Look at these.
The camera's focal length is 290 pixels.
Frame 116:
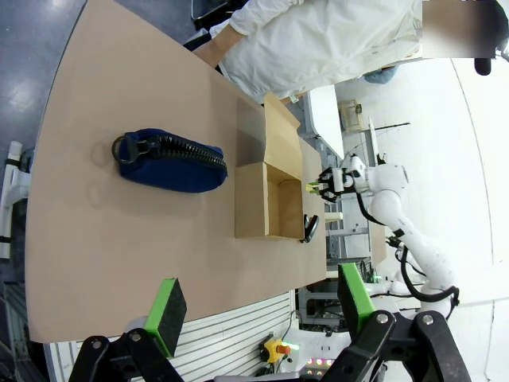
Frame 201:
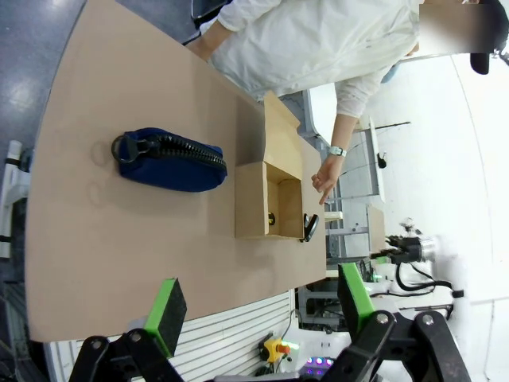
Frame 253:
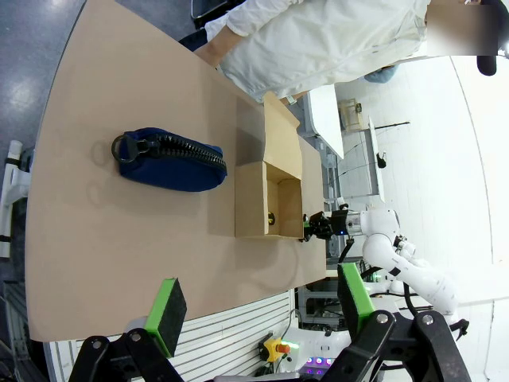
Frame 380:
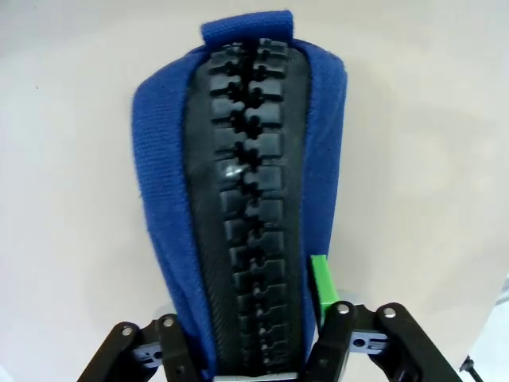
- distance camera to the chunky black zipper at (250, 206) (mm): 73
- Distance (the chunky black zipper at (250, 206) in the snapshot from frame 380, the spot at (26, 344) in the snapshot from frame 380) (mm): 298
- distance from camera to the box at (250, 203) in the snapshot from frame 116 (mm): 699
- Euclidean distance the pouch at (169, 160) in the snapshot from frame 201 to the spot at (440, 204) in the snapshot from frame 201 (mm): 4313
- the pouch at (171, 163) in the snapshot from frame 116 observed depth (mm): 452
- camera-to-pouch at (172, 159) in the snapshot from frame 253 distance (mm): 446
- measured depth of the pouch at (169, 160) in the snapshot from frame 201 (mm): 441
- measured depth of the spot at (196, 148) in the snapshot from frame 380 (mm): 71
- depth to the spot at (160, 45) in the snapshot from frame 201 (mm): 536
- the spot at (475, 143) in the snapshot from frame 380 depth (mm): 176
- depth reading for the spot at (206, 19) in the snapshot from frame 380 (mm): 137
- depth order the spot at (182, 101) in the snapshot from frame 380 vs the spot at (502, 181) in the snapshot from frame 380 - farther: spot at (502, 181) in the snapshot from frame 380
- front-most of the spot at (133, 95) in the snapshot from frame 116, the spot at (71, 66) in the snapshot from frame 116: spot at (71, 66) in the snapshot from frame 116
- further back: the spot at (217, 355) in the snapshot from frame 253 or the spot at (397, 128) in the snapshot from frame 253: spot at (397, 128) in the snapshot from frame 253
